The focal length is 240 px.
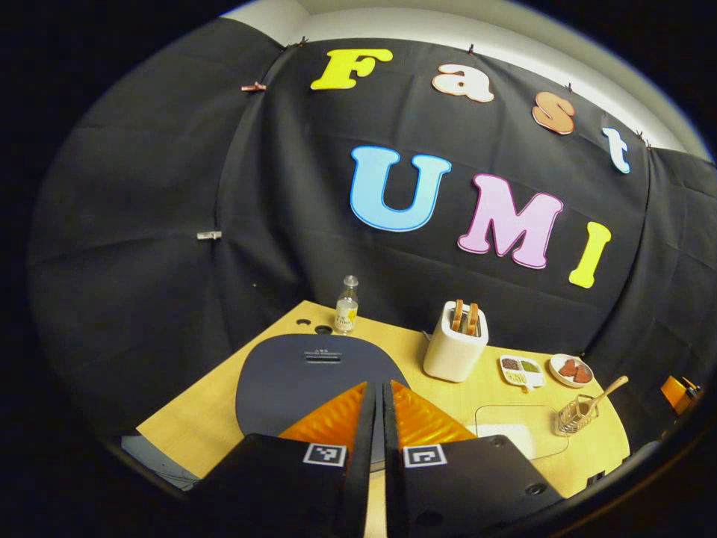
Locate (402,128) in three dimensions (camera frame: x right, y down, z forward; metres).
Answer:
(0.138, -0.554, 0.681)

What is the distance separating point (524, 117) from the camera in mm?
535

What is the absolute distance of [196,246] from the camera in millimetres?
724

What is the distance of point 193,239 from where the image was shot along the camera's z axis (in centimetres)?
70.9

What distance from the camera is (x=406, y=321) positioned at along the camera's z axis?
2.712 ft

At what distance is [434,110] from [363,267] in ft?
2.28

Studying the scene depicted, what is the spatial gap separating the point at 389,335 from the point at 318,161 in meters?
0.72

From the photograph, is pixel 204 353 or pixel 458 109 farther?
pixel 204 353

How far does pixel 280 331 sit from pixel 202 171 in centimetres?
68.7

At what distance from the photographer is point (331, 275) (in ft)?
2.76

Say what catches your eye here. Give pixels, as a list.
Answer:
- clear lidded container (520, 433)
- rice cooker (317, 381)

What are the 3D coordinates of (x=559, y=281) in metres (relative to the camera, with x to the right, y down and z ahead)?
(0.737, 0.048, 0.649)

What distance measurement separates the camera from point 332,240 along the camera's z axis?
2.684 feet

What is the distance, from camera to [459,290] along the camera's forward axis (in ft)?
2.48

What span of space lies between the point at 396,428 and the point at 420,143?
2.767 ft

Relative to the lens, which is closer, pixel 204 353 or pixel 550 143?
pixel 550 143

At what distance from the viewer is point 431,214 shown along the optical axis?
0.73 meters
